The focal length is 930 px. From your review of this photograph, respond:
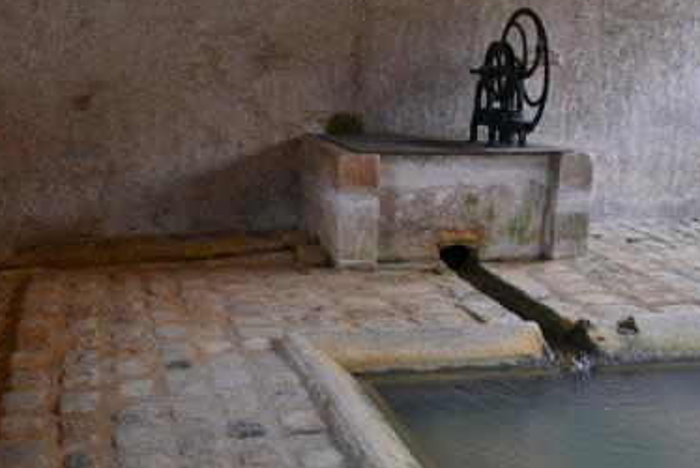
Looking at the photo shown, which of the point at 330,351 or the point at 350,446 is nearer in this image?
the point at 350,446

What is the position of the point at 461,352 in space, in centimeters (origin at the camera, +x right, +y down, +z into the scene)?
(51, 55, 438)

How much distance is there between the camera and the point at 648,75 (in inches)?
282

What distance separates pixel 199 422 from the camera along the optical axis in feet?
10.7

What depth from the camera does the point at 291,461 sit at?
300cm

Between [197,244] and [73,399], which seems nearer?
[73,399]

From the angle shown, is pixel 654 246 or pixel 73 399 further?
pixel 654 246

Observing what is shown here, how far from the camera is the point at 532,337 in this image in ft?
14.7

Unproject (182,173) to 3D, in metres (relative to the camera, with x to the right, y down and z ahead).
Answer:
(-1.13, -0.41, 6.21)

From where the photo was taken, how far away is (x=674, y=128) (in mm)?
7325

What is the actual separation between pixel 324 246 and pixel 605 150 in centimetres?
256

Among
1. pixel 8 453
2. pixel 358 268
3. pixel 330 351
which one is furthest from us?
pixel 358 268

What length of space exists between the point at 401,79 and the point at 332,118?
0.57 meters

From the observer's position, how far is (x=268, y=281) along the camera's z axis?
17.4ft

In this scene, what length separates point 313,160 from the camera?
6.03m

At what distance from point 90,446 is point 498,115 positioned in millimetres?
3707

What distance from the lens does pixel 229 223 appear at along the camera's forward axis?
6.36 meters

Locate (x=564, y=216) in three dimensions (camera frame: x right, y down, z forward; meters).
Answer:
(1.31, -0.11, 5.87)

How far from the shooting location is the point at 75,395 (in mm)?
3442

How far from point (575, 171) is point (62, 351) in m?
3.31

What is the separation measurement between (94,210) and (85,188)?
6.5 inches

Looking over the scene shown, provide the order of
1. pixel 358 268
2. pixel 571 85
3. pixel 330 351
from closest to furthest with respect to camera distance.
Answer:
1. pixel 330 351
2. pixel 358 268
3. pixel 571 85

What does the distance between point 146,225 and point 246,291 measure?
4.74 ft
